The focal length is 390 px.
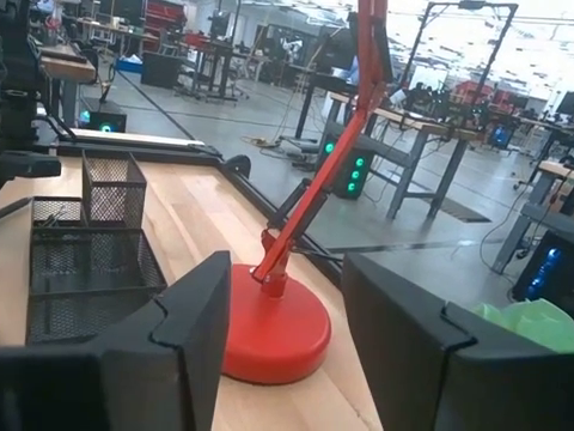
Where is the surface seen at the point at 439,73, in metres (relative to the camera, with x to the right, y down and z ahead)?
(1.393, -1.306, 3.700)

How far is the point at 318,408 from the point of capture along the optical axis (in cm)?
31.3

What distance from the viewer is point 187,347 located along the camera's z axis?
0.194 ft

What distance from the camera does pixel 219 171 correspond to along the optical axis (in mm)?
795

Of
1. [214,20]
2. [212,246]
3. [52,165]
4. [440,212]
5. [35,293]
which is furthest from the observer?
[214,20]

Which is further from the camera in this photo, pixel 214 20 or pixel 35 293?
pixel 214 20

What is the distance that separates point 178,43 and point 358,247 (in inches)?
132.09

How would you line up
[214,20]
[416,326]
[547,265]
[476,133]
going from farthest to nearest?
[214,20], [476,133], [547,265], [416,326]

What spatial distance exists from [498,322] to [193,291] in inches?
7.30

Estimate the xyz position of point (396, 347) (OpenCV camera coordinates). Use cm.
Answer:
(2.1, 2.6, 7.8)

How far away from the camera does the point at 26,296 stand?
0.330 meters

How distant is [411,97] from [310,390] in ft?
11.414

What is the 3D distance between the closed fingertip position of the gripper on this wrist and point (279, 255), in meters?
0.251

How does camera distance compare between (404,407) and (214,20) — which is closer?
(404,407)

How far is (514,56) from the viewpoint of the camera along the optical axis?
436.3cm

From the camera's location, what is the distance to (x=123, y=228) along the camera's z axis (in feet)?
1.292

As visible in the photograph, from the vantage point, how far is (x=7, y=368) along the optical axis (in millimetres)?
32

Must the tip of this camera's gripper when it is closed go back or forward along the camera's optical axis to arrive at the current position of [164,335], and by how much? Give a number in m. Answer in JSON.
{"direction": "back", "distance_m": 0.050}

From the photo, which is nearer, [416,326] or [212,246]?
[416,326]

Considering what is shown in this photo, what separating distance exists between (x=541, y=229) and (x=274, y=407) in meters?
3.193

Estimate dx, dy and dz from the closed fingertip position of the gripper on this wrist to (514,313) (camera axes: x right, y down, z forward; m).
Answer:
(0.122, 0.034, 0.111)

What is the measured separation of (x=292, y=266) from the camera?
1.706 feet

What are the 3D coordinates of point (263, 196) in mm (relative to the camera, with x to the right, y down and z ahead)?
(-43, -33, 683)

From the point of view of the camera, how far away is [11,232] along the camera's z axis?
1.344 feet

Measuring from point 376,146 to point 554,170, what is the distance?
1296 millimetres

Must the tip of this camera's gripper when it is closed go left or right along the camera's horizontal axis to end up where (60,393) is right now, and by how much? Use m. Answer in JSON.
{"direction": "left", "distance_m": 0.021}

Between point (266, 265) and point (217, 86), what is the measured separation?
15.827 ft
